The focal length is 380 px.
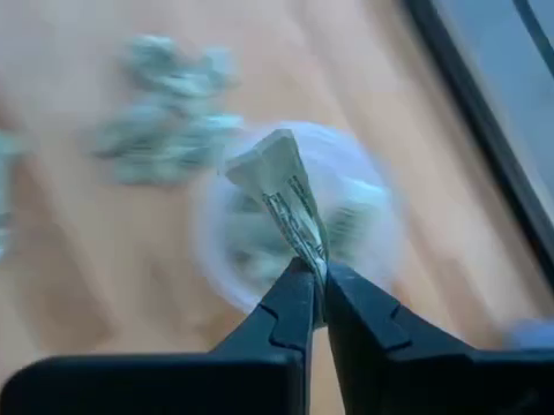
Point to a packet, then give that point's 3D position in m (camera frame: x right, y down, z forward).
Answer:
[308,256], at (0.009, 0.013, 0.103)

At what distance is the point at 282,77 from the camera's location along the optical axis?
11.47 inches

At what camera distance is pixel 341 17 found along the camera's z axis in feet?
1.014

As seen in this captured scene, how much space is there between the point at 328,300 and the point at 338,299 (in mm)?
10

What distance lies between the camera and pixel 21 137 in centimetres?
24.9

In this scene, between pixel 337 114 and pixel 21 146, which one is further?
pixel 337 114

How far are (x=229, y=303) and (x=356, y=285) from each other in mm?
188

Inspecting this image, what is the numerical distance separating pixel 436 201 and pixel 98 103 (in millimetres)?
266

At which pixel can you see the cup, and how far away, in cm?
(374,202), 28.9 cm

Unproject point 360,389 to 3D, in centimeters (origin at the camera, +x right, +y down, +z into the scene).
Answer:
(1.6, 3.5, 7.1)

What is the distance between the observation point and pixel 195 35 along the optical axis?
0.928 ft

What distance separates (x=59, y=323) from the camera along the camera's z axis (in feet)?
0.782

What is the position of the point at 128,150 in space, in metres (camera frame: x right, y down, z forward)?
(-0.102, -0.039, 0.261)

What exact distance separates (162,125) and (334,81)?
0.138 m

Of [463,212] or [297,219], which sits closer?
[297,219]

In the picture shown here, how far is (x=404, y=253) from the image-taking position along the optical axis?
0.291 metres

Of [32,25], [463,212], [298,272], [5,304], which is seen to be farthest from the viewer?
[463,212]

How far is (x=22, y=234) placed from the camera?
0.791 ft

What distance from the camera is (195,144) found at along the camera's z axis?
0.259 meters
